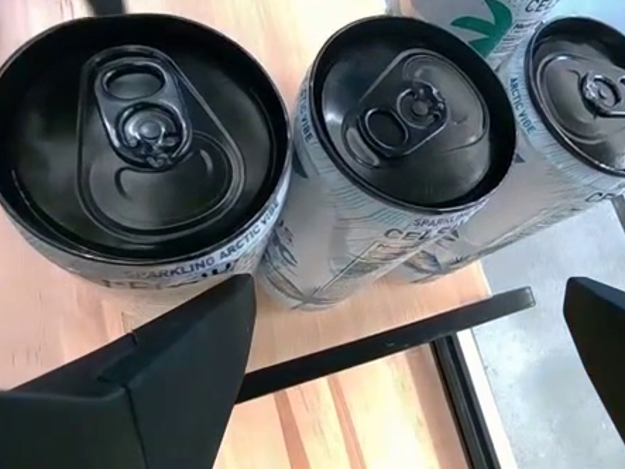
Query: To line the tool tip up with the black-topped can near (136, 139), do you move up or down in the image?
[A] down [B] up
Result: [B] up
Query: How far must the end effector move forward until its tips are level with the tall silver printed beverage can near (405, 136)? Round it.
Result: 0.01 meters
Query: up or down in the picture so the gripper points at the tall silver printed beverage can near (405, 136)
[A] up [B] down
Result: [A] up
Query: By how much, and which way, is the black-topped can near (136, 139) off to the side of the gripper?
[A] 0.06 meters right [B] 0.06 meters left
Result: [B] 0.06 meters left
